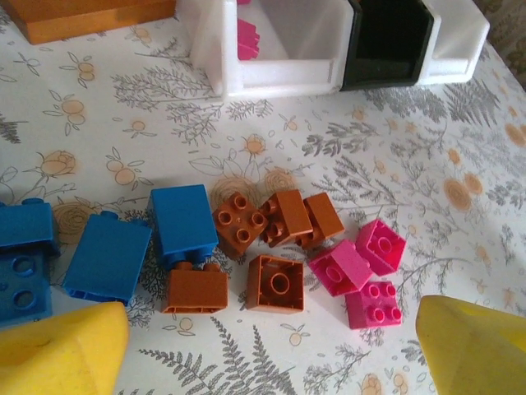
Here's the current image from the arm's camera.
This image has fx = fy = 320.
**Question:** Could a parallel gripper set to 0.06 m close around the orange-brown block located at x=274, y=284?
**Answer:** Yes.

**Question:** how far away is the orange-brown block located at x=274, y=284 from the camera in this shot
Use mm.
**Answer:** 207 mm.

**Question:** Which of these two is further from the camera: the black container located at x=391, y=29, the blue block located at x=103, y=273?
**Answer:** The black container.

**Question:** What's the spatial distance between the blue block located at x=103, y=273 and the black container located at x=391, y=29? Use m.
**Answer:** 0.375 m.

